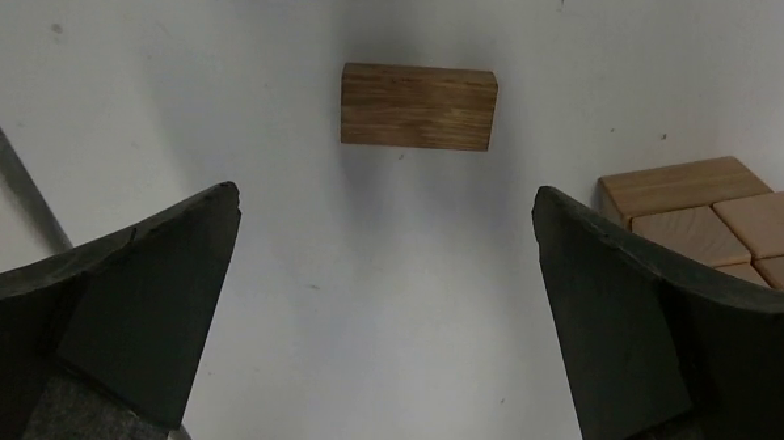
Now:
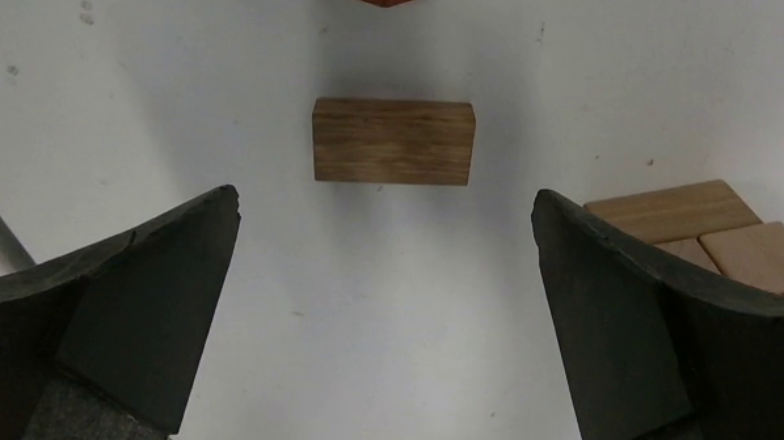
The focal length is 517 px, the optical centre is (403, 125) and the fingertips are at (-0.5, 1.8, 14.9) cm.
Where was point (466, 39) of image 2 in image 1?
[489, 8]
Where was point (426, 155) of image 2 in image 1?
[450, 118]
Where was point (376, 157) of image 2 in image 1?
[401, 120]
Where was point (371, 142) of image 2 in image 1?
[398, 103]
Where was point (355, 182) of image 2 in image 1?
[380, 145]
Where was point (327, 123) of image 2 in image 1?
[356, 84]
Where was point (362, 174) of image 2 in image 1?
[387, 137]
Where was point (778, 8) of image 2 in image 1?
out of view
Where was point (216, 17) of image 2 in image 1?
out of view
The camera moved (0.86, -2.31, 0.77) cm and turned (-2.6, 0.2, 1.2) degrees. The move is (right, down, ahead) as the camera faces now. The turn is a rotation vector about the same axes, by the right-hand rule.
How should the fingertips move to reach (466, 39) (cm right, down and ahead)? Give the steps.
Same point in image 1: (489, 8)
Lens distortion: small
With the camera's turn undone = (489, 8) rotated by (2.6, -0.2, -1.2) degrees = (485, -19)
Parallax in y = -19 - 39 = -58 px
Pixels from centre = -19 - 125 = -144 px
Depth = (focal length * move down - pixels from centre * move ahead) / parallax = (517 * (-2.31) - (-144) * 0.77) / (-58) = (-1194.27 - (-110.88)) / (-58) = -1083.39 / (-58) = 18.7 cm
Right of the camera = (x - centre x) * depth / focal length = (466 - 403) * 18.7 / 517 = 2.3 cm
Down from the camera = (y - centre y) * depth / focal length = (39 - 125) * 18.7 / 517 = -3.1 cm
From the fingertips = (right, down, depth) - fingertips = (2.3, -3.1, 18.7) - (-0.5, 1.8, 14.9) = (2.8, -4.9, 3.8) cm
Is that point where the fingertips would close? no
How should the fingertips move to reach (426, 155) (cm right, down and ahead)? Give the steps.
Same point in image 1: (450, 118)
Lens distortion: small
With the camera's turn undone = (450, 118) rotated by (2.6, -0.2, -1.2) degrees = (448, 94)
Parallax in y = 94 - 155 = -61 px
Pixels from centre = 94 - 125 = -31 px
Depth = (focal length * move down - pixels from centre * move ahead) / parallax = (517 * (-2.31) - (-31) * 0.77) / (-61) = (-1194.27 - (-23.87)) / (-61) = -1170.4 / (-61) = 19.2 cm
Right of the camera = (x - centre x) * depth / focal length = (426 - 403) * 19.2 / 517 = 0.9 cm
Down from the camera = (y - centre y) * depth / focal length = (155 - 125) * 19.2 / 517 = 1.1 cm
From the fingertips = (right, down, depth) - fingertips = (0.9, 1.1, 19.2) - (-0.5, 1.8, 14.9) = (1.4, -0.7, 4.3) cm
Is that point where the fingertips would close? no
